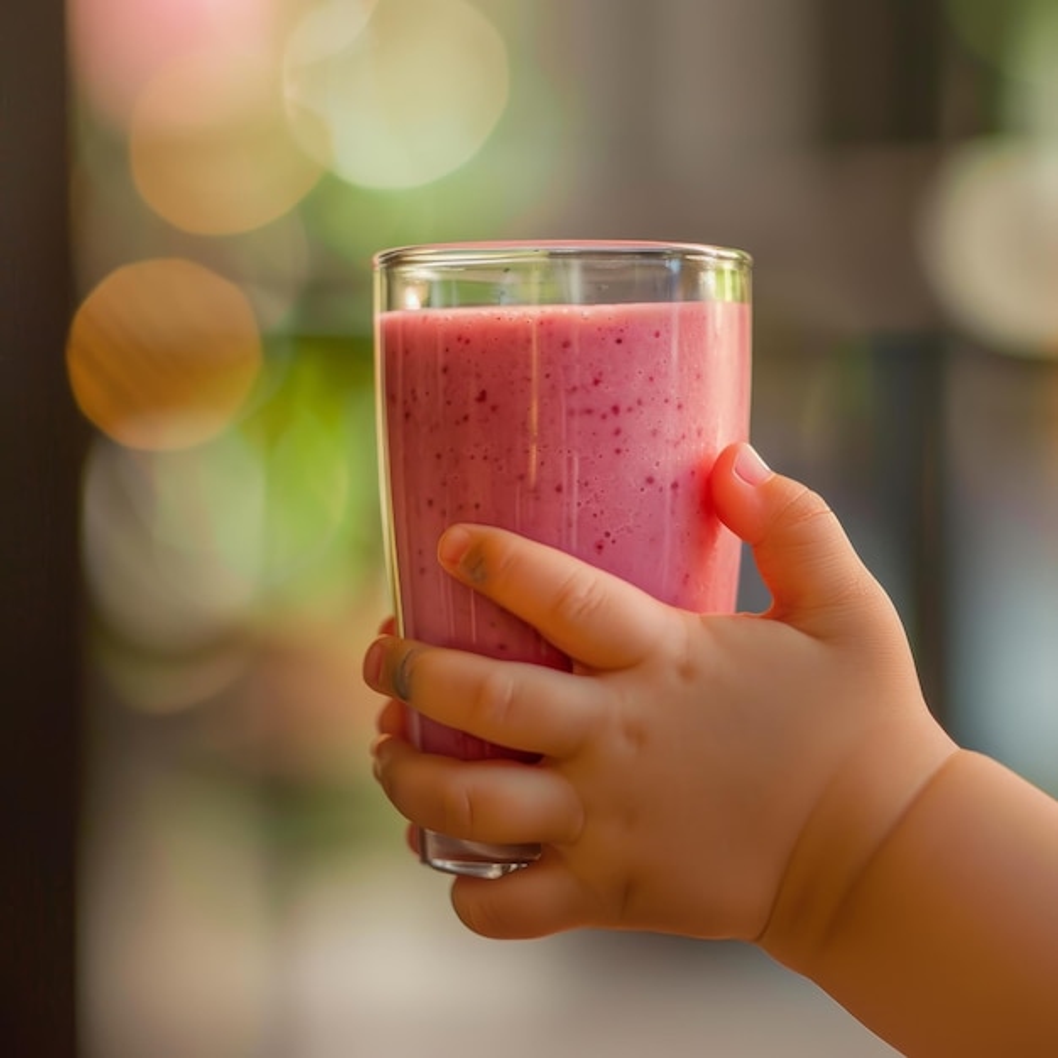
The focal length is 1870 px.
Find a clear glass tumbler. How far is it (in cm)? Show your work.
Position in the image: (553, 435)
Opposite edges: (431, 861), (609, 242)
Apparent size = sqrt((609 - 431)^2 + (861 - 242)^2) = 644 px
Actual size ≈ 10.4 cm
Distance = focal length * actual size / apparent size = 1870 * 10.4 / 644 = 30.2 cm
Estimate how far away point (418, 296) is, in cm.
31.0
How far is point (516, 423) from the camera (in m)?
0.30
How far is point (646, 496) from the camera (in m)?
0.30
